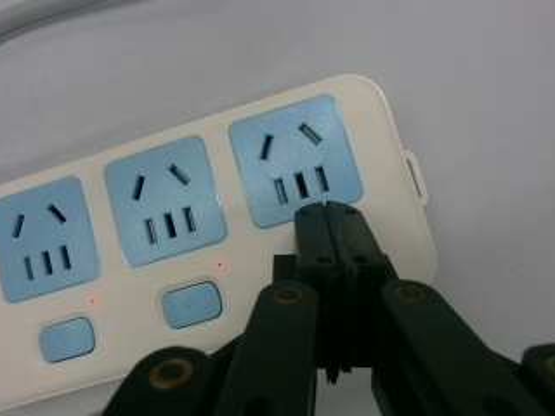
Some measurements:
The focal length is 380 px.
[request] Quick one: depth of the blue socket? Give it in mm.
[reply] 113
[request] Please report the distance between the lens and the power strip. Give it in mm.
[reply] 115
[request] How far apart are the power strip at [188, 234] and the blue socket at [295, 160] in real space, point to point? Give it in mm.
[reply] 40
